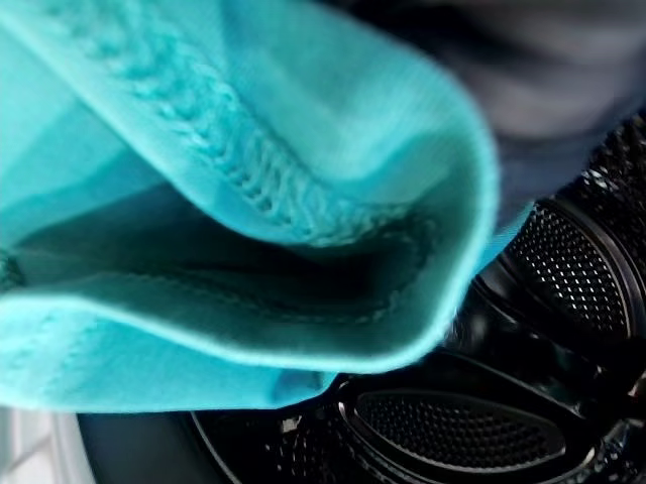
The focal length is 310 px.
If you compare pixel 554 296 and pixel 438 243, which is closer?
pixel 438 243

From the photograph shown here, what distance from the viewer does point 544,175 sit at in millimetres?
83

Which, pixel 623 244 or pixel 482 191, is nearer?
pixel 482 191

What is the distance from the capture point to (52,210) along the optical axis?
0.208 feet

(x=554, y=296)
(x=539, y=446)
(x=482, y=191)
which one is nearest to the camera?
(x=482, y=191)

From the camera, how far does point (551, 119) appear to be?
0.069 meters

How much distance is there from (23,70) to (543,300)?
64.6 centimetres

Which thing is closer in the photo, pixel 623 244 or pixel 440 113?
pixel 440 113

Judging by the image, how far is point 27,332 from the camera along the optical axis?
0.065 meters

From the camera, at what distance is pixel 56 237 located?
6.5 centimetres

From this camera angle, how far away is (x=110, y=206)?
6.7 cm

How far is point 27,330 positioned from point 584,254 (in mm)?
620

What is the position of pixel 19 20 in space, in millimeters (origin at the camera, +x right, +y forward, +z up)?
(-47, 46, 37)

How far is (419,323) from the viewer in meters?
0.063

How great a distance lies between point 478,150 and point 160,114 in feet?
0.193

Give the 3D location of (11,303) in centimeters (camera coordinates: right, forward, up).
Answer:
(-6.0, 5.9, -0.8)

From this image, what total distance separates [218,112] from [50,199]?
3.8cm

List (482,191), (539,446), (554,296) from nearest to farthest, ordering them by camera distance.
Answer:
(482,191) → (539,446) → (554,296)

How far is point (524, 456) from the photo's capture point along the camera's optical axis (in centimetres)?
39.6

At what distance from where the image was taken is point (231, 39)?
0.057 meters

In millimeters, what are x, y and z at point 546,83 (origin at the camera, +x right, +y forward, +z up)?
(44, 63, 36)

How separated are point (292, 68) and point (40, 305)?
0.063m
